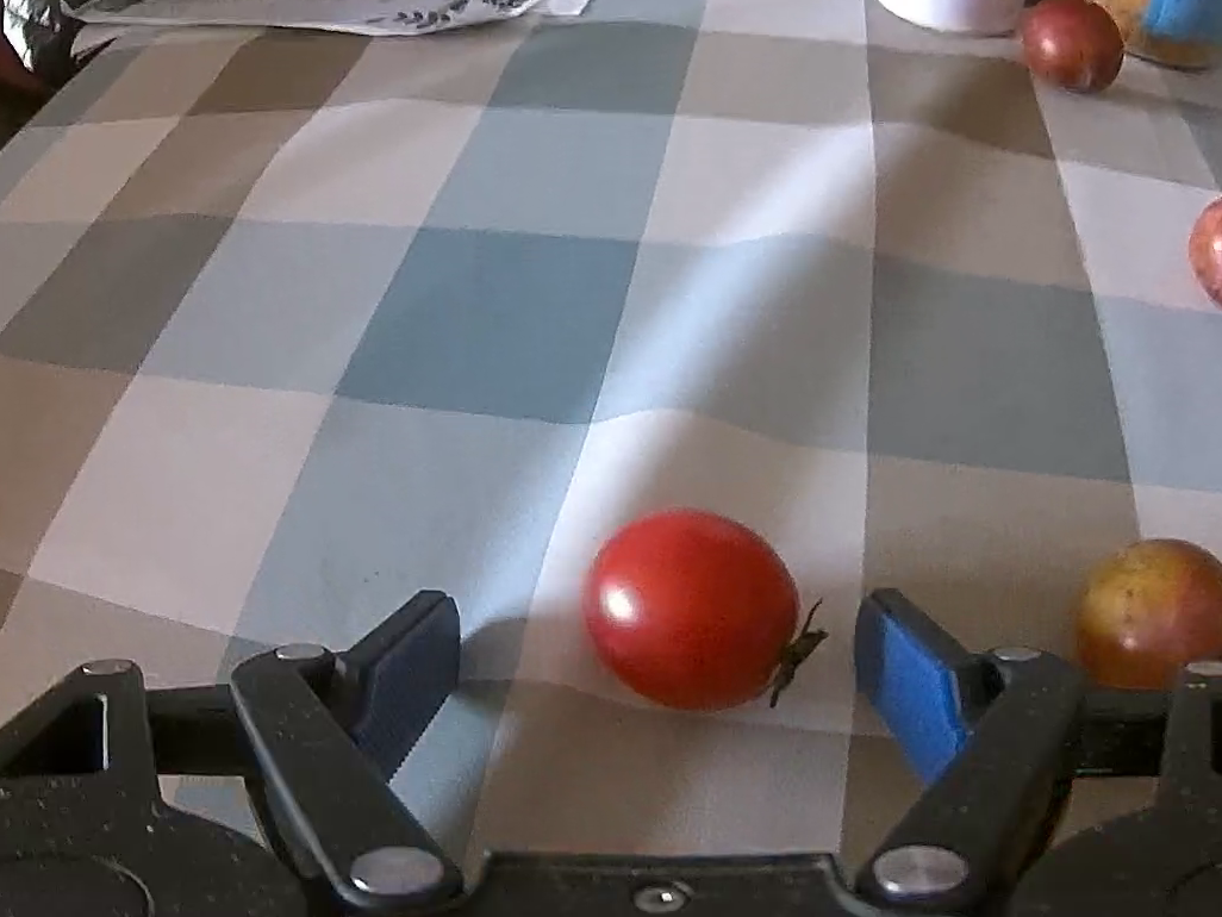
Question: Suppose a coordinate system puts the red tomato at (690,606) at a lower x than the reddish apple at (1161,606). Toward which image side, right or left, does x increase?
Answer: Right.

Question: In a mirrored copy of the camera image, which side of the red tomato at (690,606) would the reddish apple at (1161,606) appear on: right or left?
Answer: Left.

